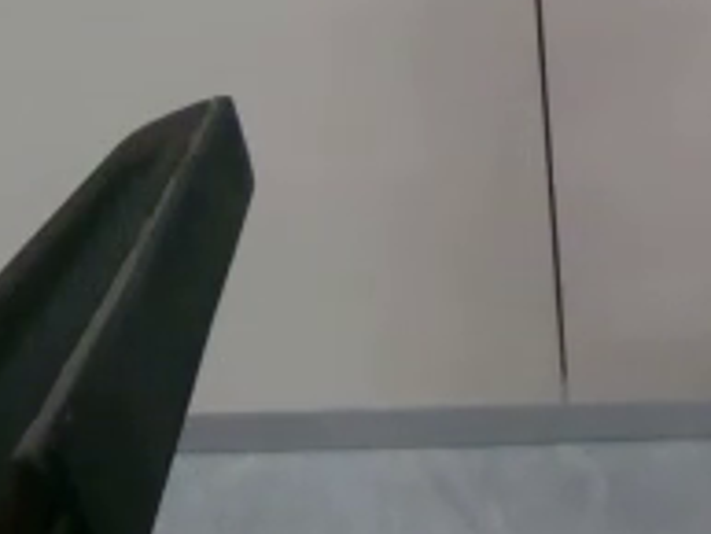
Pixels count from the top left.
Which sits in front relative to the camera, the spot at (495,163) or the spot at (399,469)? Answer in a sentence.
The nearer one is the spot at (495,163).

i need the depth for the spot at (513,167)
A rough figure will do. Tell me briefly.
Estimated at 635 millimeters.

Seen from the camera, which is farther off, the spot at (609,373) or the spot at (362,149)? Tell me briefly.
Farther: the spot at (609,373)

Along the viewing direction, how far away is the spot at (440,127)? A rough figure will do. Answer in a sentence.
It's roughly 623 millimeters from the lens.

Could you tell me how far apart the spot at (495,163) and the spot at (609,373) really are? A rough figure will do. Tell me briefly.
Around 184 millimeters.

What is the distance between the camera and the spot at (362,307)? A rough figure will do. Tell me briefly.
726 millimeters from the camera.

Could you work out the distance between the spot at (362,149) and the spot at (440,127)? A rough figure will do. Answer in a sentence.
My estimate is 44 millimeters.

